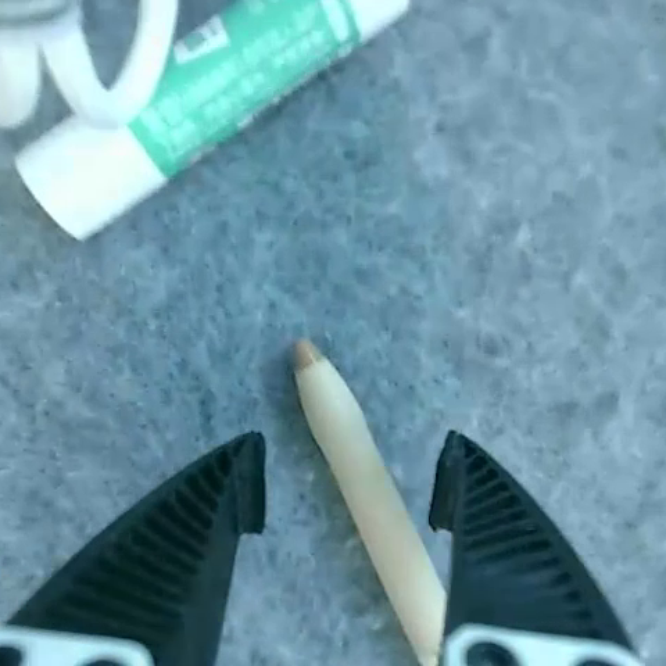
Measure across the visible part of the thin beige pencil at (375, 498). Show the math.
Actual size ≈ 1.0 cm
Edge pixels: (349, 511), (395, 489)
Size in pixels = √((395 − 349)² + (511 − 489)²) = 51 px
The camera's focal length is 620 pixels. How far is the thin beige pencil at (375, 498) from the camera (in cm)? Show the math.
Distance from the camera = focal length × actual size ÷ size in pixels = 620 × 1.0 ÷ 51 = 12.2 cm
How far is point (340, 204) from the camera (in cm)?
13.0
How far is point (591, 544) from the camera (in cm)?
13.0
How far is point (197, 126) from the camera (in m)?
0.115
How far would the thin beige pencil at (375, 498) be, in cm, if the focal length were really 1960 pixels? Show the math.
Distance from the camera = focal length × actual size ÷ size in pixels = 1960 × 1.0 ÷ 51 = 38.4 cm
